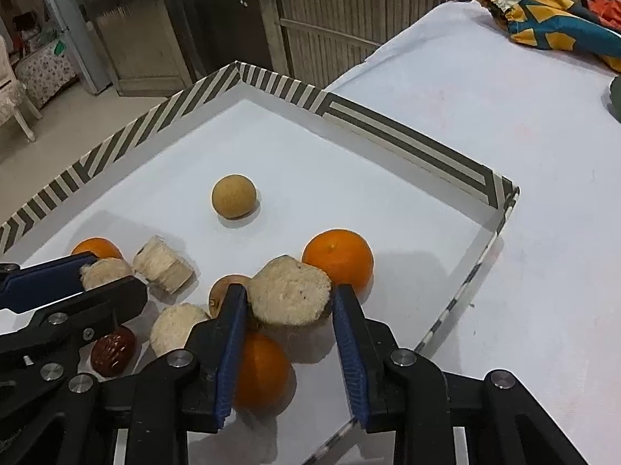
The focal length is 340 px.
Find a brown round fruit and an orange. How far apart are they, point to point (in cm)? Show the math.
Brown round fruit: pixel (234, 195), depth ≈ 17.9 cm
Orange: pixel (340, 252), depth ≈ 13.7 cm
Offset across the image ≈ 5.6 cm
Depth offset = 17.9 - 13.7 = 4.2 cm
Total distance = √(offset across the image² + depth offset²) = √(5.6² + 4.2²) = 7.0 cm
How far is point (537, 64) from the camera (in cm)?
26.3
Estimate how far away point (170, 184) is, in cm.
22.2
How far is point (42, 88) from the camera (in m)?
2.330
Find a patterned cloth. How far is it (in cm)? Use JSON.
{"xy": [44, 71], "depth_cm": 226.4}
